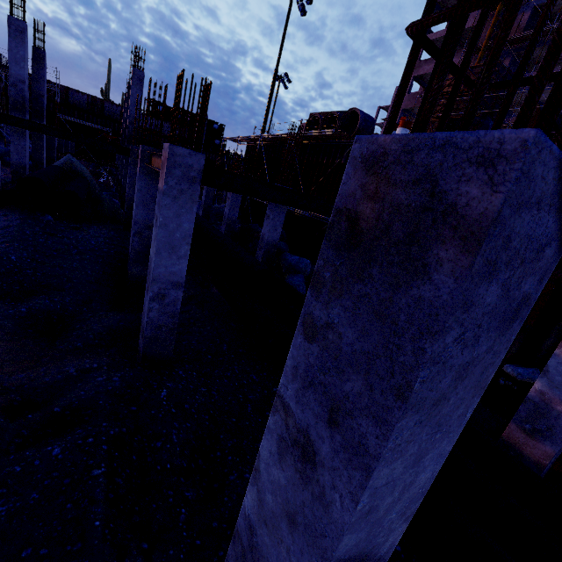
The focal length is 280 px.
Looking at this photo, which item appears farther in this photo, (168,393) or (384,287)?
(168,393)

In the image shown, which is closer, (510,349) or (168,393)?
(168,393)

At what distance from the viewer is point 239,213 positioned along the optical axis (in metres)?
23.6

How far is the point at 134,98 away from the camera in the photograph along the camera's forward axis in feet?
51.9

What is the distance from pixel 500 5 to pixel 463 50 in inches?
159

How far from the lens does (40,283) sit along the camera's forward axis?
839 cm

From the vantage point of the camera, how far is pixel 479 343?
0.97 m

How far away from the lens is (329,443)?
114 centimetres

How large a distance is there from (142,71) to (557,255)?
20.4 metres

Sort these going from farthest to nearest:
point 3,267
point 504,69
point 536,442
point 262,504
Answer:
point 504,69, point 3,267, point 536,442, point 262,504

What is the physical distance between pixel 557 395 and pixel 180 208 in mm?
6700

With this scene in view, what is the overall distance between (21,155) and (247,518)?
20024 mm

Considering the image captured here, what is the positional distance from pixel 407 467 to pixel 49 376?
5.89 m

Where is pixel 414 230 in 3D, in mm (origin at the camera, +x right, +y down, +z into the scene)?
(418, -159, 884)

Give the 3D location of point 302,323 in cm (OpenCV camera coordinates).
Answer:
(10, 20, 133)

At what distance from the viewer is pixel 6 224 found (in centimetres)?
991

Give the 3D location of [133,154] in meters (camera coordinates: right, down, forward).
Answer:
(-6.63, -5.68, 12.67)

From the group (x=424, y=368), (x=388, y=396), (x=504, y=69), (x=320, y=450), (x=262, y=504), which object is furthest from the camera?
(x=504, y=69)

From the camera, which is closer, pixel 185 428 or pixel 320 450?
pixel 320 450

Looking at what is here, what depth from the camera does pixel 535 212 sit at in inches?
31.3

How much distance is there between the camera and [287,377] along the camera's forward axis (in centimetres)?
141

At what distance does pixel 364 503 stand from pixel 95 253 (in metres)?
12.1

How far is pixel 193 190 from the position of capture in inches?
199
